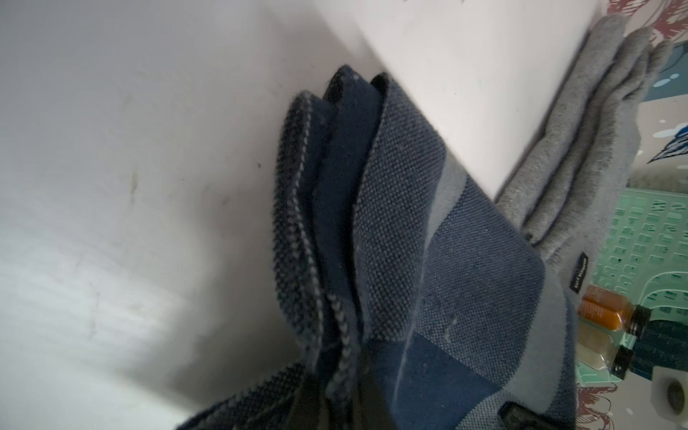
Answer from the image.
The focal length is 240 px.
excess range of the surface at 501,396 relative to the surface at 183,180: 7.0 centimeters
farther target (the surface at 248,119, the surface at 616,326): the surface at 616,326
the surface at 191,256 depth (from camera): 11.0 centimeters
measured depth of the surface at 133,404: 11.1 centimeters
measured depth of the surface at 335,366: 7.3 centimeters
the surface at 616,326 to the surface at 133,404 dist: 56.1 centimeters
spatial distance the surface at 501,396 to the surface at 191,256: 22.0 centimeters
